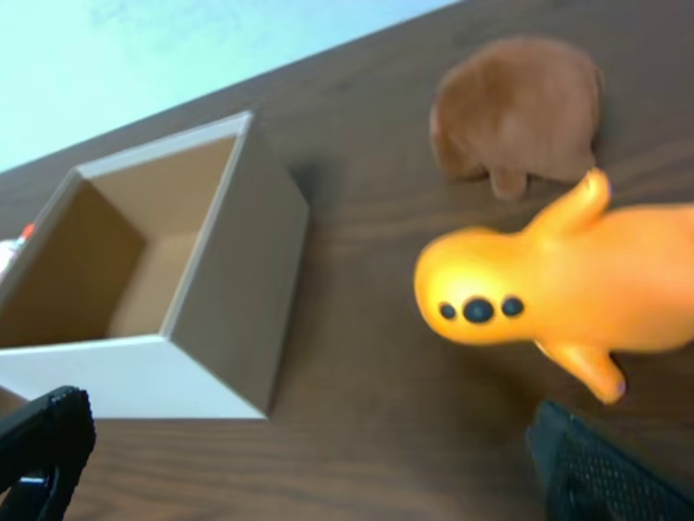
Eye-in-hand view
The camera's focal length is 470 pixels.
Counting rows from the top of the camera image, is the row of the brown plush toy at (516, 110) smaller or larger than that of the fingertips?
smaller
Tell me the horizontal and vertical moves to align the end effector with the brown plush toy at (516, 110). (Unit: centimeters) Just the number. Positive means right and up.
[+12.2, +3.6]
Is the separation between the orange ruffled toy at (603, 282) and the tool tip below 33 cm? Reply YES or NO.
YES
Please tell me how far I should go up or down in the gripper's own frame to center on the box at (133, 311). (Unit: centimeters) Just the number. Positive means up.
-14.1
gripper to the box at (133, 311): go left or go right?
left
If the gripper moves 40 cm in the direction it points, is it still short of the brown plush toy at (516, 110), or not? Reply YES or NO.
NO
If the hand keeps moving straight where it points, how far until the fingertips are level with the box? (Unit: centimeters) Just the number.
28.0
